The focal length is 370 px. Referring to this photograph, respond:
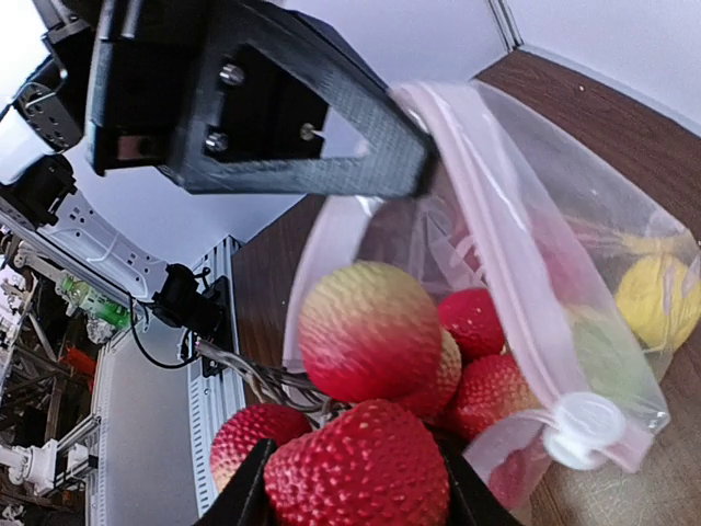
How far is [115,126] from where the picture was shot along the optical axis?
3.61 inches

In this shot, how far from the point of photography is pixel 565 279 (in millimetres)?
75

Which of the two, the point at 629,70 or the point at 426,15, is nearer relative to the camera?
the point at 629,70

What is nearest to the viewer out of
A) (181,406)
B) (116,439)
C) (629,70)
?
(629,70)

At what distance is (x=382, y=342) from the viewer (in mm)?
81

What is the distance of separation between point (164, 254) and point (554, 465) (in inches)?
31.79

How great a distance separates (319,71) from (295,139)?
0.045 meters

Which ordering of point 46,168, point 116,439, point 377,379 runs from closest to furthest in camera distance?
point 377,379 < point 46,168 < point 116,439

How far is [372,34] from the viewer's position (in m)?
0.571

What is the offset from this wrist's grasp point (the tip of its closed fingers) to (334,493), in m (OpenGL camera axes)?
(-0.005, 0.014, 0.036)

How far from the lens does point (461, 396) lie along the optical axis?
0.096 meters

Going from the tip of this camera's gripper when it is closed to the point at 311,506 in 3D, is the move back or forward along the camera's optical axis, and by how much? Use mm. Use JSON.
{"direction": "back", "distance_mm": 36}

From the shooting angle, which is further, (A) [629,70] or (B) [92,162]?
(A) [629,70]

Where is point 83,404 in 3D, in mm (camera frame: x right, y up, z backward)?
(-2519, -1334, -2619)

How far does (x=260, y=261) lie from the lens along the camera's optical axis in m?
0.643

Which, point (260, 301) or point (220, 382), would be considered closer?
point (220, 382)

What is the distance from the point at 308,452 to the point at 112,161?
0.108 metres

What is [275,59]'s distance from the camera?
8.6 centimetres

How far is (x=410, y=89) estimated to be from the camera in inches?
3.18

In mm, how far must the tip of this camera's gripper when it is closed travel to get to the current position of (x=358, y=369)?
32

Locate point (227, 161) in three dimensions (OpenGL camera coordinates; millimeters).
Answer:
(-39, 30, -105)

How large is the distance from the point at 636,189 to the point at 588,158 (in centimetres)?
7.5

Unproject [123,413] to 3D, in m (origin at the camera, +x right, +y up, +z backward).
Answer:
(-0.500, -0.328, -0.644)

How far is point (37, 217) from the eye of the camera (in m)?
0.318

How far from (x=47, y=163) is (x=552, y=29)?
78.0 centimetres

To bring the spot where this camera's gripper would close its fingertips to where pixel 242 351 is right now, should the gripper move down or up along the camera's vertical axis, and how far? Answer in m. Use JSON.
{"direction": "down", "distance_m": 0.084}

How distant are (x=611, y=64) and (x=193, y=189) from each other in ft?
1.993
